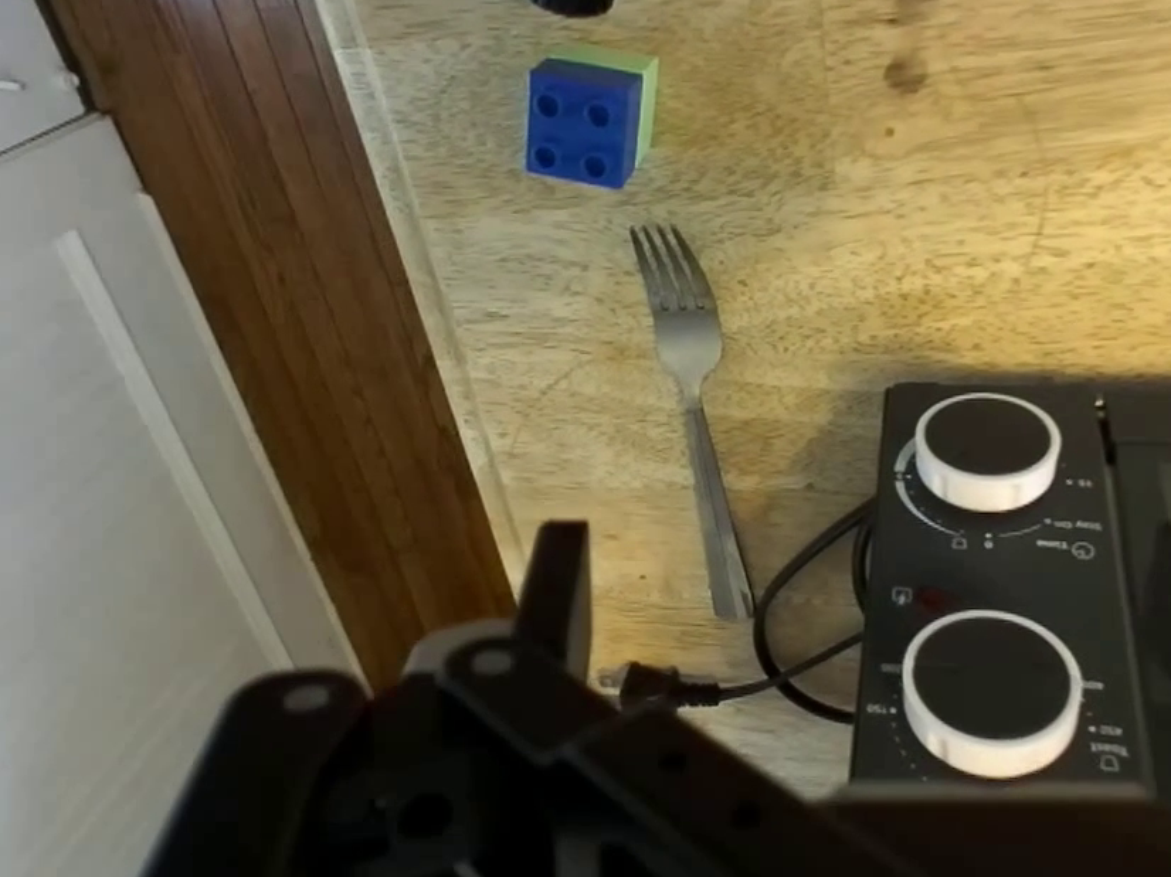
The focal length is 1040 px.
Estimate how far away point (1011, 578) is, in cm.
29.3
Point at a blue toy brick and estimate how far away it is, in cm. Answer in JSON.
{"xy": [584, 97], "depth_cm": 31.6}
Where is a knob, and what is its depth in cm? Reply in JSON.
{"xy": [993, 685], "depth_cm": 24.8}
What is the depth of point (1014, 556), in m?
0.30
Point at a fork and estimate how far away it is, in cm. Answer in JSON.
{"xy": [685, 313], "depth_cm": 39.9}
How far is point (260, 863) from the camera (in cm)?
8.5
